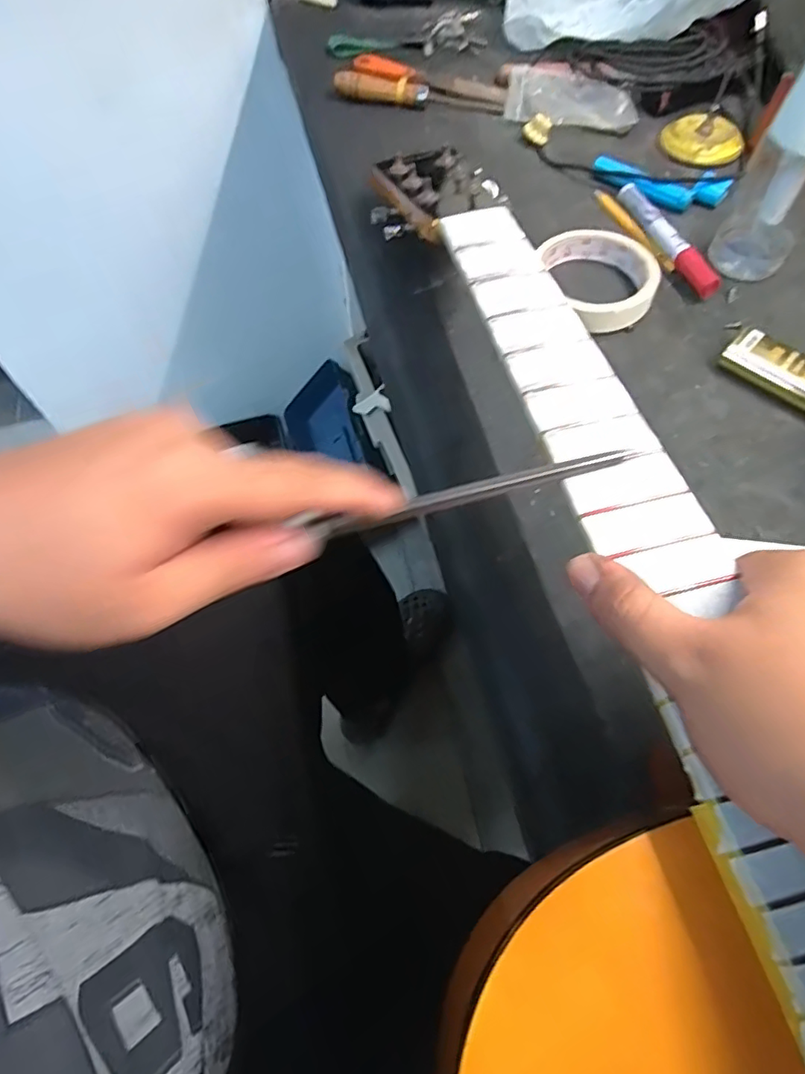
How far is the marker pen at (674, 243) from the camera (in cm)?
45.6
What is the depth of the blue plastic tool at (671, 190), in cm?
49.1
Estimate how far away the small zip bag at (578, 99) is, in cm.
55.1
